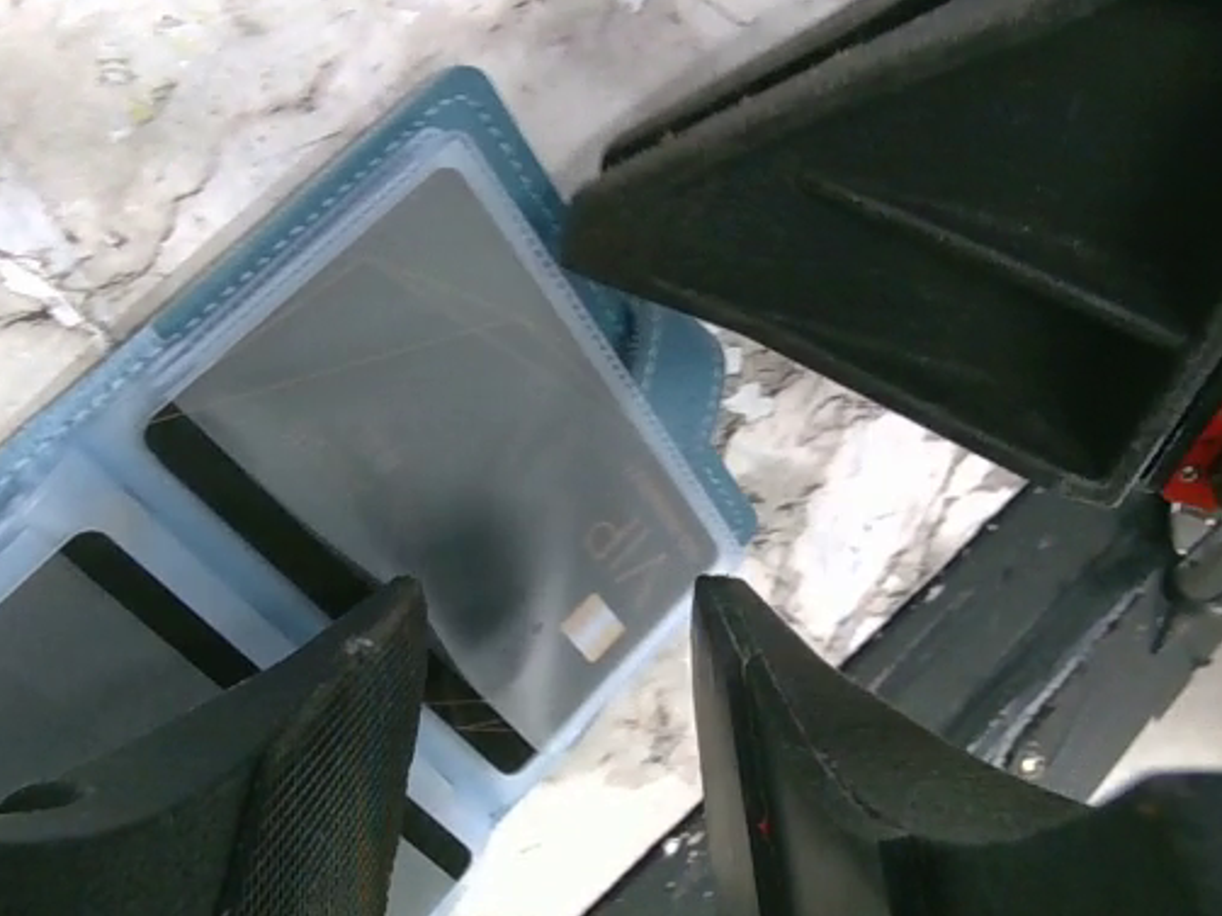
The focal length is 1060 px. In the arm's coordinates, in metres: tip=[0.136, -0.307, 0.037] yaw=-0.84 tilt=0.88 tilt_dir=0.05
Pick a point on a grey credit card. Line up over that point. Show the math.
Grey credit card: at (416, 404)
Where the gripper would land: (491, 566)
Gap right in the image ~ -0.013 m
Gap up in the image ~ 0.026 m
Image right, in the arm's axes = (cos(yaw), sin(yaw)) = (cos(-0.84), sin(-0.84)) = (0.667, -0.745)
Image up, in the arm's axes = (-sin(yaw), cos(yaw)) = (0.745, 0.667)
Move = gap right * image right + gap up * image up = -0.013 * (0.667, -0.745) + 0.026 * (0.745, 0.667) = (0.011, 0.027) m
Target = tip + move = (0.136, -0.307) + (0.011, 0.027) = (0.147, -0.280) m
Distance to move = sqrt(0.011**2 + 0.027**2) = 0.029 m
Lined up already (within 0.02 m)? 0.029 >= 0.02, so no
